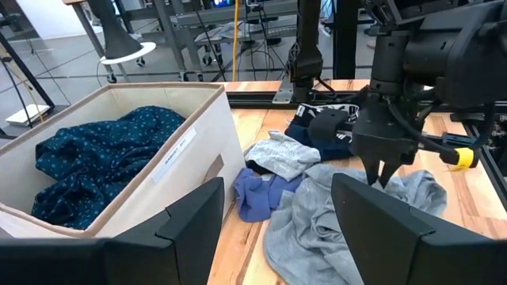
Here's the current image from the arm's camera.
Question: The small blue-violet cloth seen at 253,194: lateral and vertical shift needed to align the TCP? Measure in cm. Positive means left and up.
Answer: [1.5, -19.1]

Question: Under 40 cm from my fingertips to the beige box seen at 186,146? Answer yes or no.
Answer: yes

Question: Should the jaws be shifted right to match up with the dotted navy cloth seen at 94,158? Answer yes or no.
Answer: no

Question: How far across, left or right, is the grey shirt seen at 318,222 from the jaws? Measure in cm. Use signs: + is left.
Answer: -8.5

Question: Teleop check — nudging the hand 50 cm forward, would it still be short of the grey shirt seen at 318,222? Answer yes or no.
Answer: no

